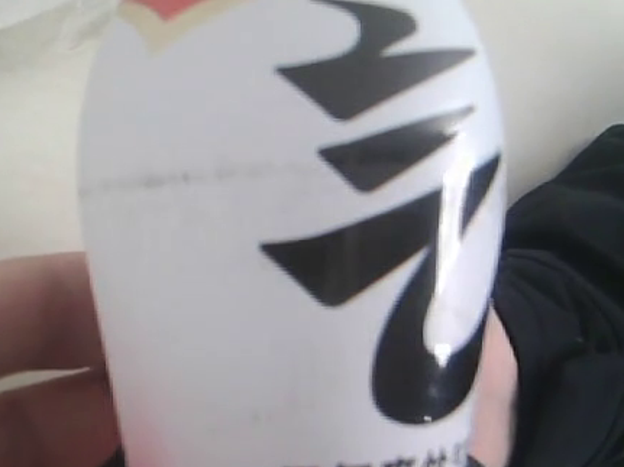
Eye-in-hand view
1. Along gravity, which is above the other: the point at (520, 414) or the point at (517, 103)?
Of the point at (520, 414) and the point at (517, 103), the point at (520, 414) is higher.
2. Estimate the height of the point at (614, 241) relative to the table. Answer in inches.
Measured up from the table, the point at (614, 241) is at 2.9 in.
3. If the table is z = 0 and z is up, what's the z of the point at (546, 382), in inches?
Measured up from the table, the point at (546, 382) is at 2.6 in.
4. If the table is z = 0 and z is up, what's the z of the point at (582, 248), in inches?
Relative to the table, the height of the point at (582, 248) is 2.5 in.
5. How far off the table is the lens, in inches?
The camera is 7.8 in above the table.
